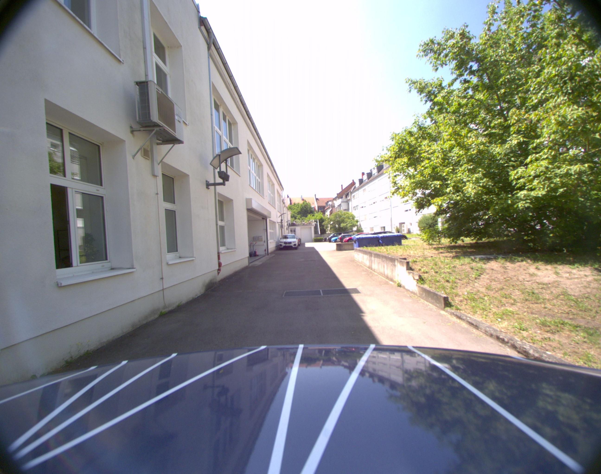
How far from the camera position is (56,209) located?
9.94 ft

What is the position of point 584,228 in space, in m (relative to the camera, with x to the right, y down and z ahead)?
(7.65, -0.29, 5.71)

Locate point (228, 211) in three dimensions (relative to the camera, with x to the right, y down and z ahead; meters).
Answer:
(-3.32, -1.25, 9.54)

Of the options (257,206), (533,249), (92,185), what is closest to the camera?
(92,185)

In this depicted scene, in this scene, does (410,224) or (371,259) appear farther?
(410,224)

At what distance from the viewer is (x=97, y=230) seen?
3587mm

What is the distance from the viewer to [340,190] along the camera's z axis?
72322 millimetres

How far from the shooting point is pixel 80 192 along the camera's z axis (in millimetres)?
3699

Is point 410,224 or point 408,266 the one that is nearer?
point 408,266

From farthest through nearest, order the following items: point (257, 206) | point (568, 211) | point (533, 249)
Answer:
point (257, 206), point (533, 249), point (568, 211)

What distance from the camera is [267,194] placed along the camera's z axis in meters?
20.4

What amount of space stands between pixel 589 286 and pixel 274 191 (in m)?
22.5

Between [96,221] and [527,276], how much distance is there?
26.8 feet

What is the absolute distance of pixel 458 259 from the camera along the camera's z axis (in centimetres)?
603

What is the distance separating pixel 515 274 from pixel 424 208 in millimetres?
4888

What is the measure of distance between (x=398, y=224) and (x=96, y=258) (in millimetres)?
37991

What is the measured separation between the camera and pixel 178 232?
5.69 m

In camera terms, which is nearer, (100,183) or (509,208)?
(100,183)

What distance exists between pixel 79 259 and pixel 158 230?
4.18 feet

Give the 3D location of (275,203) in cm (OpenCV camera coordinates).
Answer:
(-299, -409, 2376)

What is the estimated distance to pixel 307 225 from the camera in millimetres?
47380

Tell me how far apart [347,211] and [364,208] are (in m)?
4.88

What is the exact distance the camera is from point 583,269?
13.9ft
